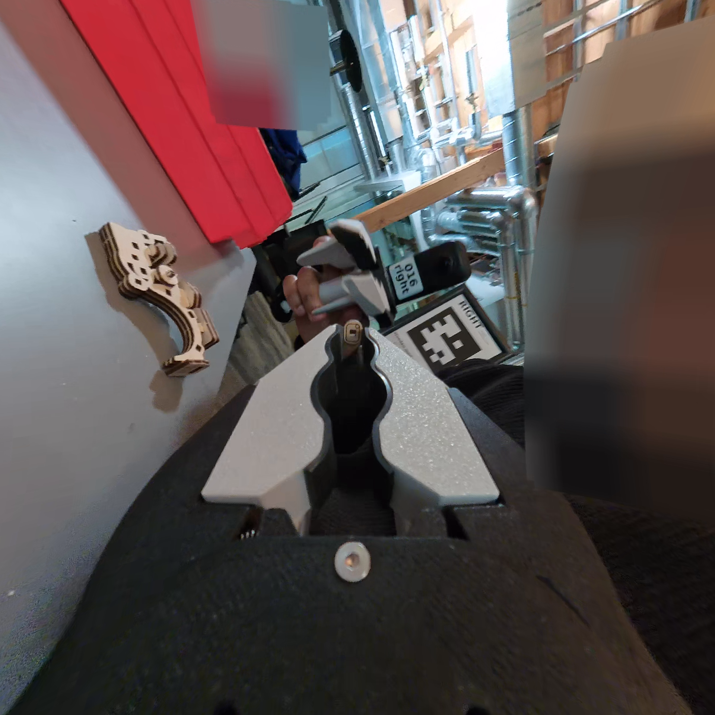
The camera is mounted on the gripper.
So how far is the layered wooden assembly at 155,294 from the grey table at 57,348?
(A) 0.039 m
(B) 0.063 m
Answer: (B) 0.063 m
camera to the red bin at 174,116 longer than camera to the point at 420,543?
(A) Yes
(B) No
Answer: (A) Yes
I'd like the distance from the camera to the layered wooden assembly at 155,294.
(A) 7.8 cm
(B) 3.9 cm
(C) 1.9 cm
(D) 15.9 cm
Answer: (D) 15.9 cm
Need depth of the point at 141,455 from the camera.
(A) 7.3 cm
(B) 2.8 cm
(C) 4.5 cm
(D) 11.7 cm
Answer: (D) 11.7 cm
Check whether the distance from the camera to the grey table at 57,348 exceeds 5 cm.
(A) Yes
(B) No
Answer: (A) Yes
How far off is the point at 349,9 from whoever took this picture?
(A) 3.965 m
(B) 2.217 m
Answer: (A) 3.965 m
